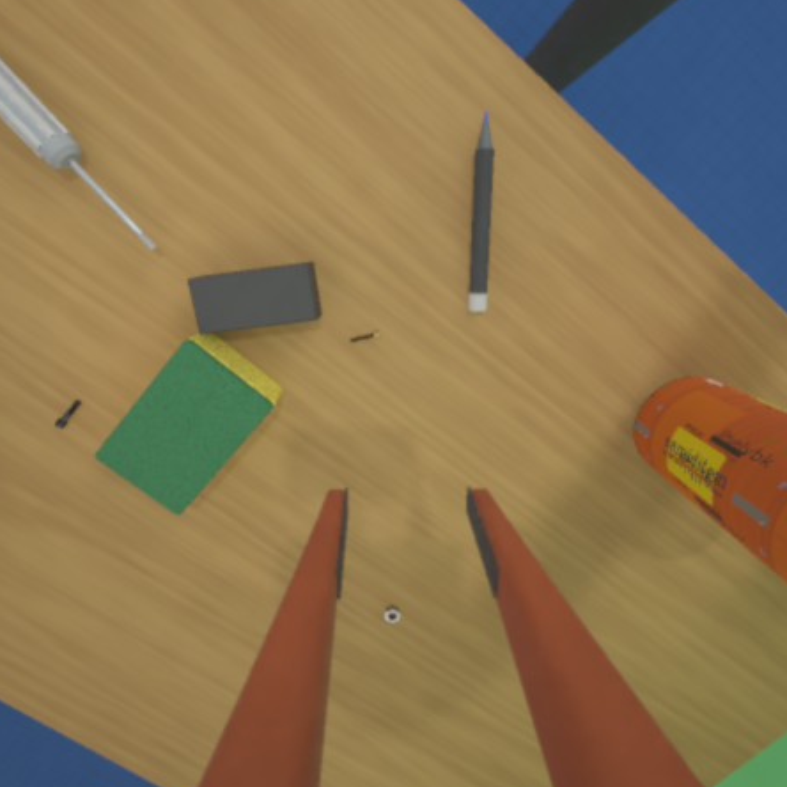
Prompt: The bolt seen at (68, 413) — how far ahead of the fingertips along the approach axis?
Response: About 13.7 centimetres.

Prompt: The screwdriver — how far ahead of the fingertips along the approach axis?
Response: About 12.8 centimetres.

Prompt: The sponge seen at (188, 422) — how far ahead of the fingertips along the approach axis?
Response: About 10.9 centimetres.

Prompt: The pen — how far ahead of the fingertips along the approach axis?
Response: About 13.1 centimetres.

